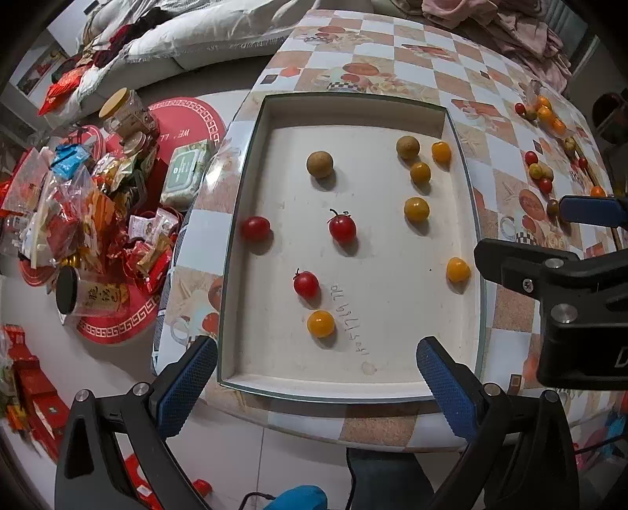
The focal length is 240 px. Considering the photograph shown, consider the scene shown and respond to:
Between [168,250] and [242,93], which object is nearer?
[168,250]

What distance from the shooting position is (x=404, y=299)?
0.198m

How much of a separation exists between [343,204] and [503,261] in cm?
16.1

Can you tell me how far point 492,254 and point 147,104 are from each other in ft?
6.106

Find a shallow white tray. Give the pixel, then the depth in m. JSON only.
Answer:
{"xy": [460, 165], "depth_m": 0.197}

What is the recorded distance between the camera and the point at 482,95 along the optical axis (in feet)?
0.809

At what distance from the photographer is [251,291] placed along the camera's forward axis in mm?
208

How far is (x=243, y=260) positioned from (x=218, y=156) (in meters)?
0.138

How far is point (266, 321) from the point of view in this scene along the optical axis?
202 mm

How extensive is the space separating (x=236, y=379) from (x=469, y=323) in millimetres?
207

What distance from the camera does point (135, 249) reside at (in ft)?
1.273

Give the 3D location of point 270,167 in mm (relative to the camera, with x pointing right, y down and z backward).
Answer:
(-48, -105, -234)

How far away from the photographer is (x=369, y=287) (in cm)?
20.1

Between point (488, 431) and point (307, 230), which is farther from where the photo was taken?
point (307, 230)

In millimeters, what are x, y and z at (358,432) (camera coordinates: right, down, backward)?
(37, 147, -178)

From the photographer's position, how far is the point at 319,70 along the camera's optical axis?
268 millimetres

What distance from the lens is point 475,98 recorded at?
0.245 meters

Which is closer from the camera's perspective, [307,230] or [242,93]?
[307,230]
